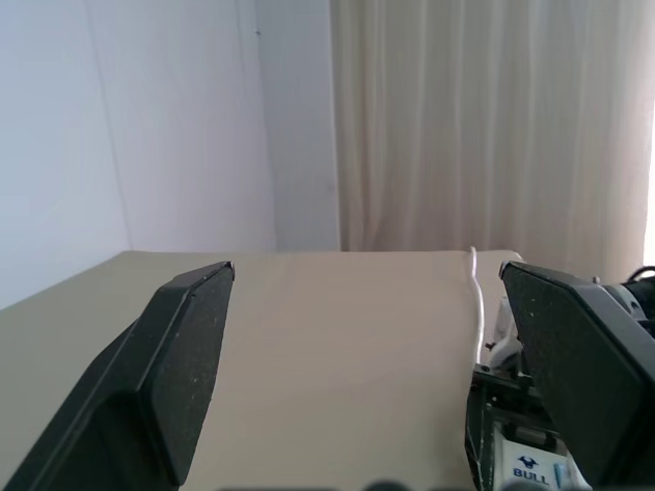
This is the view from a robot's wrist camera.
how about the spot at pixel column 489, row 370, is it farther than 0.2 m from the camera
Yes.
